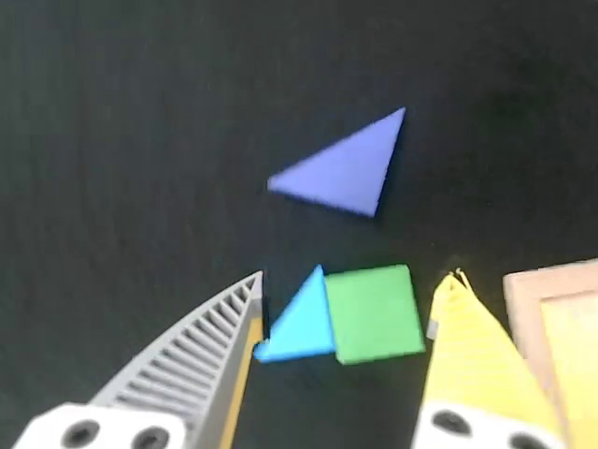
the green square physical width = 33 mm.
d(the green square at pixel (375, 318), the purple triangle at pixel (343, 177)) = 58 mm.
